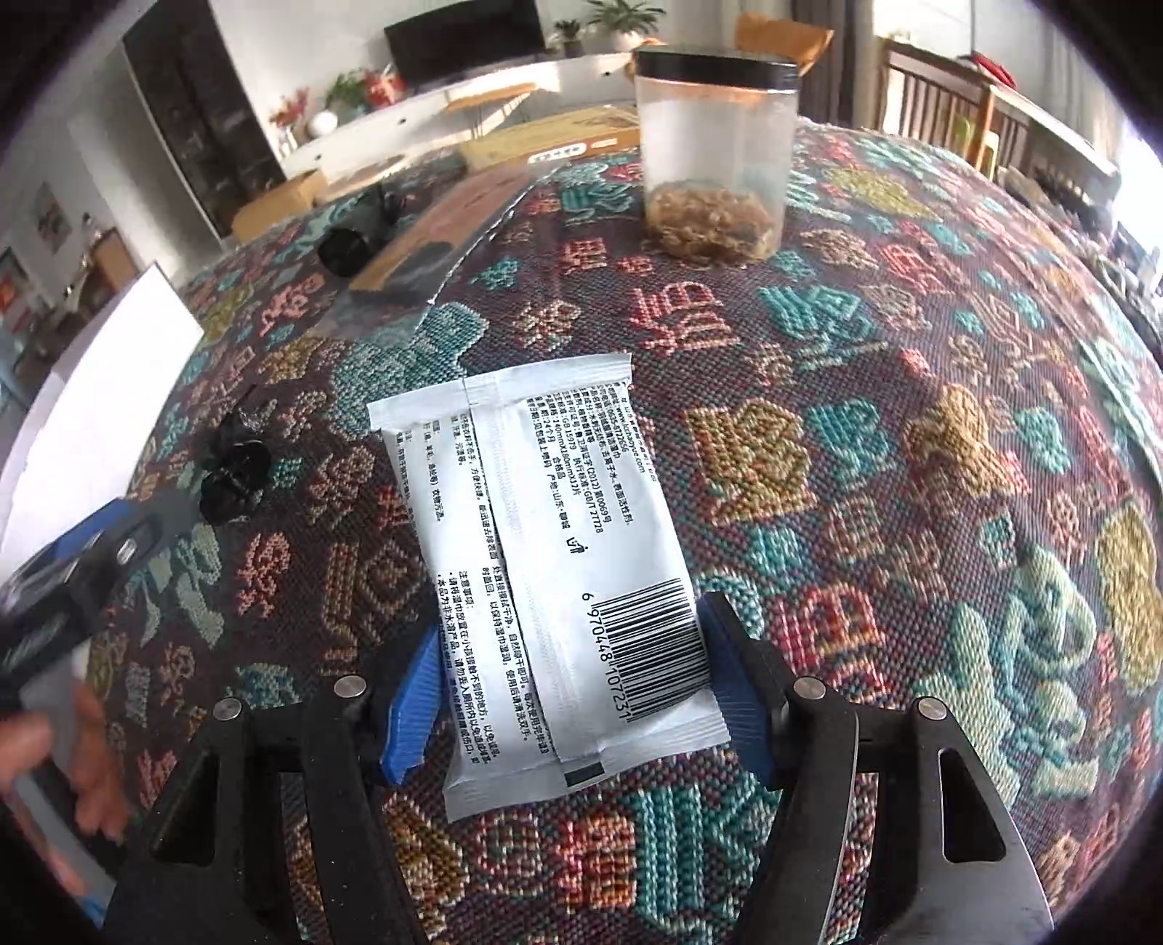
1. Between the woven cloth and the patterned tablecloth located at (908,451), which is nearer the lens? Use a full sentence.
Looking at the patterned tablecloth and the woven cloth, the camera sits closer to the patterned tablecloth.
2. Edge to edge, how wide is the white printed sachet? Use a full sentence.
The real-world width of the white printed sachet is close to 2.2 in.
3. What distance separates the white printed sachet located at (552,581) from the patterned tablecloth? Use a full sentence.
The distance separating the white printed sachet and the patterned tablecloth is roughly 5.7 in.
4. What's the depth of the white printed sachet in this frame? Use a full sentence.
From where the picture was taken, the white printed sachet is about 3.8 in away.
